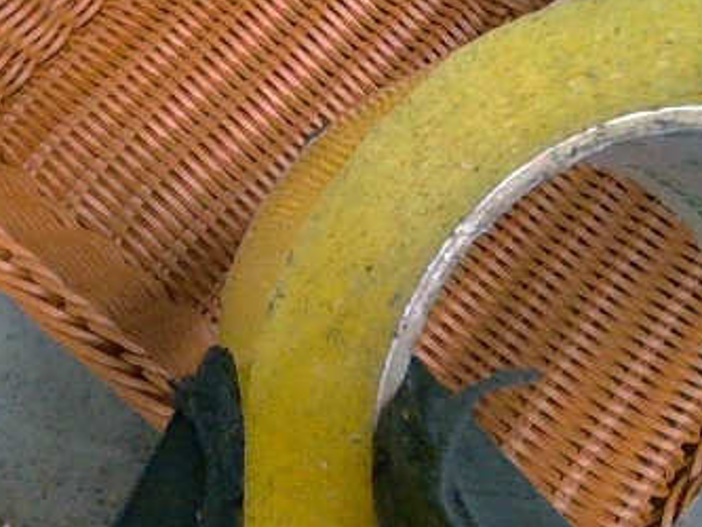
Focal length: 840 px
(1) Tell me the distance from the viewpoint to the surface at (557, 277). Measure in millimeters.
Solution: around 311 mm
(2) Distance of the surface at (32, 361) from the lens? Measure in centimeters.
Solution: around 29.3 cm
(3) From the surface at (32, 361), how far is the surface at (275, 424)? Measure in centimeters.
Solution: around 22.8 cm
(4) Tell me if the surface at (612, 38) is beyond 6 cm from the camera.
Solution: yes
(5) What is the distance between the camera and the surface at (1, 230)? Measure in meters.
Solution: around 0.241 m
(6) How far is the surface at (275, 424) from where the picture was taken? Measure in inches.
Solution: around 3.6 in
